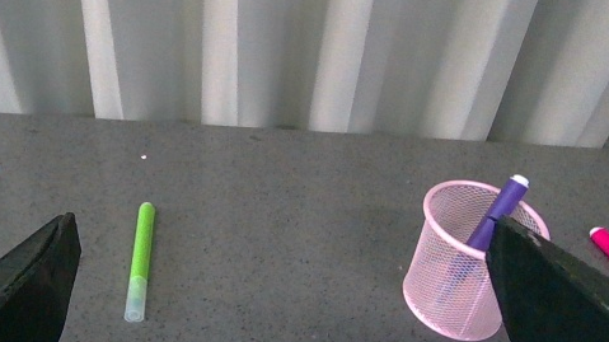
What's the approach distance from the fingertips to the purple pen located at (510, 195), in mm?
239 mm.

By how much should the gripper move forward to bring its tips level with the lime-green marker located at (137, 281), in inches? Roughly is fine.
9 in.

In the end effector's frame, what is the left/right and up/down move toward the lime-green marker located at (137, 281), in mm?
Left: 89 mm and down: 258 mm.

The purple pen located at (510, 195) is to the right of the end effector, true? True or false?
True.

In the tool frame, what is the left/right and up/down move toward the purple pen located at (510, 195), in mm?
Right: 210 mm and down: 173 mm.

